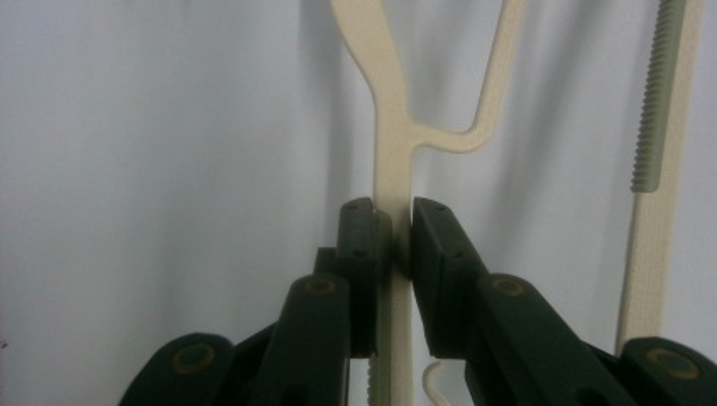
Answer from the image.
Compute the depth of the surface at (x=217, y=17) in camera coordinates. 151 millimeters.
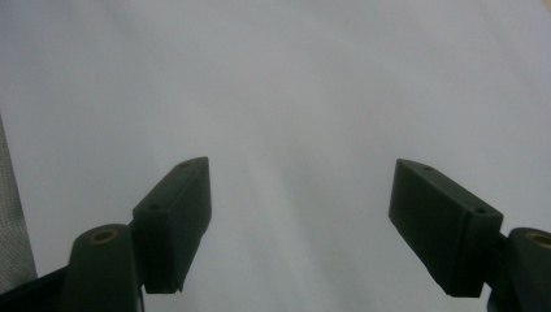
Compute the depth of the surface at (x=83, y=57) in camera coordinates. 219 millimeters.
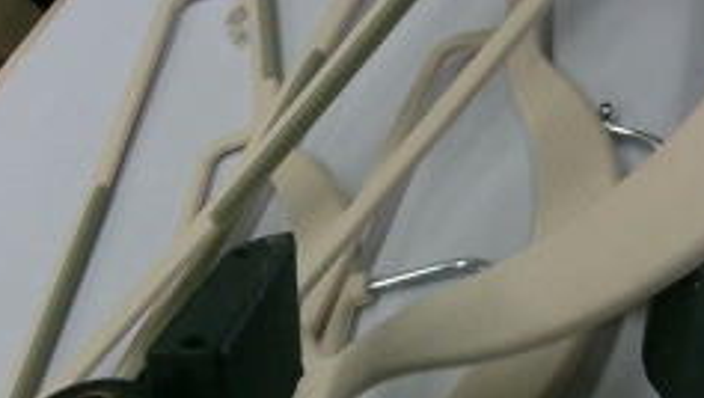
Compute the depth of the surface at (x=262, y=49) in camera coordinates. 261 millimeters.
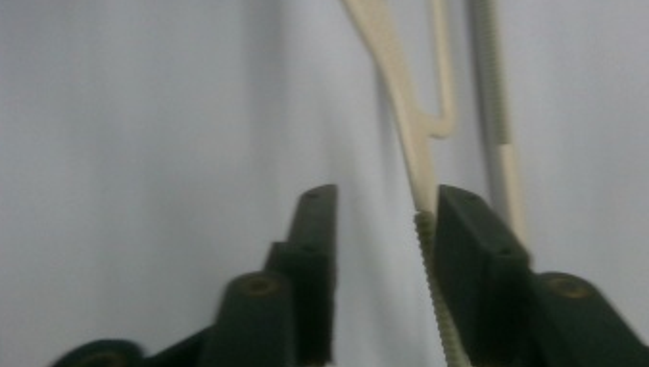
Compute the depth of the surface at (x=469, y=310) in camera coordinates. 78 millimeters.
